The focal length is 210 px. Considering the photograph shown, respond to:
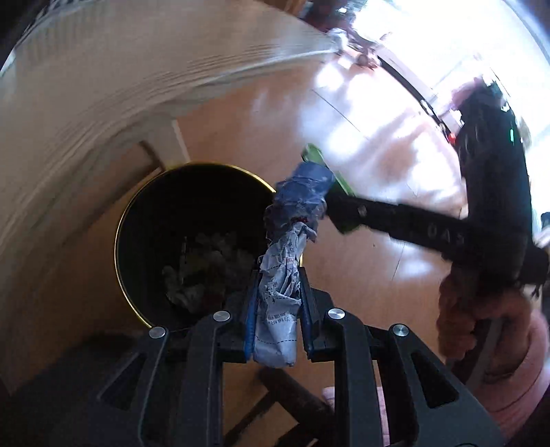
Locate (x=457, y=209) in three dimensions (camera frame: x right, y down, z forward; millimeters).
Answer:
(1657, -131, 1393)

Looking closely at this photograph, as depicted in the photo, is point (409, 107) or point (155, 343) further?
point (409, 107)

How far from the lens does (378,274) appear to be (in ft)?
2.280

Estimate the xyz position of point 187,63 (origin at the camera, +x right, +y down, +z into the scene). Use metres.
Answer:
(-0.046, -0.082, 0.079)

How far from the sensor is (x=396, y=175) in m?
1.082

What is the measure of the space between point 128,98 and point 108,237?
53.2 centimetres

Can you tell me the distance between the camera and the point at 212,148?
2.235 feet

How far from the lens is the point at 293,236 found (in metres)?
0.117

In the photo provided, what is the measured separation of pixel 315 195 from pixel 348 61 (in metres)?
2.315

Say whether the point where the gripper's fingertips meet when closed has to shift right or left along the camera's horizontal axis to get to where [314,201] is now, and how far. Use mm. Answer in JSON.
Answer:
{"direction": "right", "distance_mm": 23}

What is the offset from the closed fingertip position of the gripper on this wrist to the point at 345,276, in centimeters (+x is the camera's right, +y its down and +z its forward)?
(22.3, 13.6, 50.7)

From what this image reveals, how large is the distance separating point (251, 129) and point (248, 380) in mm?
863

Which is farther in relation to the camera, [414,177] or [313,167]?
[414,177]

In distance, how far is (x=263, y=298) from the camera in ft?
0.320

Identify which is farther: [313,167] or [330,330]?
[313,167]

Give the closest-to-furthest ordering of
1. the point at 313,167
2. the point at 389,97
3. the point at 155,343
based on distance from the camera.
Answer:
1. the point at 155,343
2. the point at 313,167
3. the point at 389,97

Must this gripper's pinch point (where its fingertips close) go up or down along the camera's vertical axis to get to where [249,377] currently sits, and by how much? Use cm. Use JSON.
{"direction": "down", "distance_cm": 38.4}

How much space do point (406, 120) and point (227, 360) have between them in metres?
2.193

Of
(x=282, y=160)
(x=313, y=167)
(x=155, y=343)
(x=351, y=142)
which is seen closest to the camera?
(x=155, y=343)

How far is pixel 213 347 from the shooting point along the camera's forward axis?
6.2cm

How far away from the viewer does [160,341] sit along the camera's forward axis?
2.41 inches

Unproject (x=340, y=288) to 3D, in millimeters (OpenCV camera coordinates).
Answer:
(201, 202, 616)

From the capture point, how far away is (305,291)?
98 millimetres

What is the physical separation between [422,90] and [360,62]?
116.0 centimetres

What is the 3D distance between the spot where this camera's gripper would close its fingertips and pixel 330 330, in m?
0.062

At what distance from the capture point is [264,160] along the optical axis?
29.31 inches

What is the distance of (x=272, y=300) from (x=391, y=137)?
1543 millimetres
